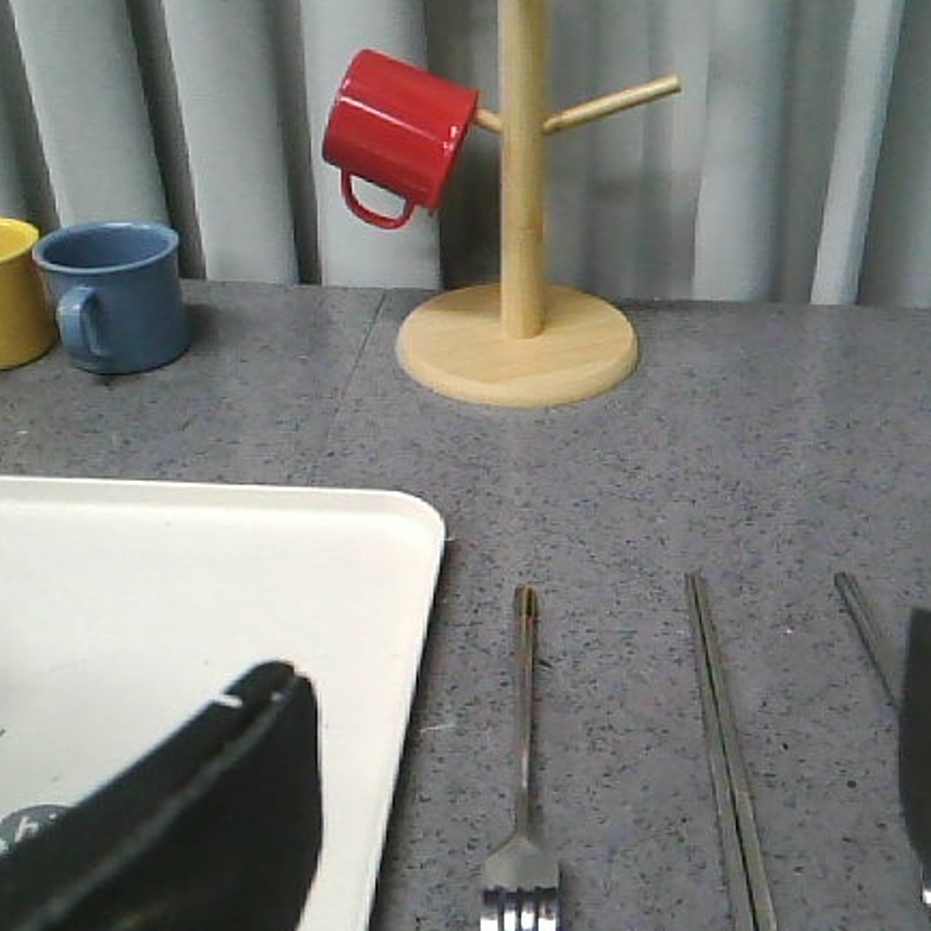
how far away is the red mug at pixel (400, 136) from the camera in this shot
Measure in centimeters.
57.1
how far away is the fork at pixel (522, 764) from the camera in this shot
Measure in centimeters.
38.4
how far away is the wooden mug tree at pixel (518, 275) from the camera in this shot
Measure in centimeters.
63.1
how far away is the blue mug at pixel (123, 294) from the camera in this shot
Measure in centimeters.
58.9
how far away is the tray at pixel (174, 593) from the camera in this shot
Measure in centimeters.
45.2
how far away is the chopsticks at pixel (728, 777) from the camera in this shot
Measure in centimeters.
38.4
